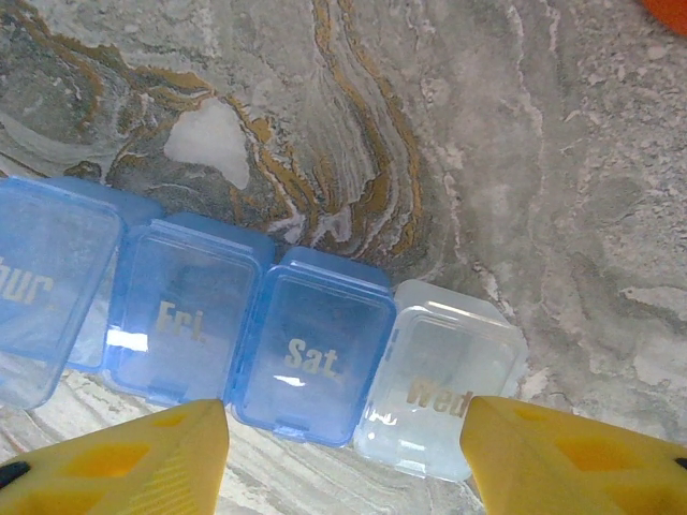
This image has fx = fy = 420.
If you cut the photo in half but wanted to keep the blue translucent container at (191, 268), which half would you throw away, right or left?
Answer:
right
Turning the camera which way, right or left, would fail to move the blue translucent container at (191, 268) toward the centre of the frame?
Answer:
right
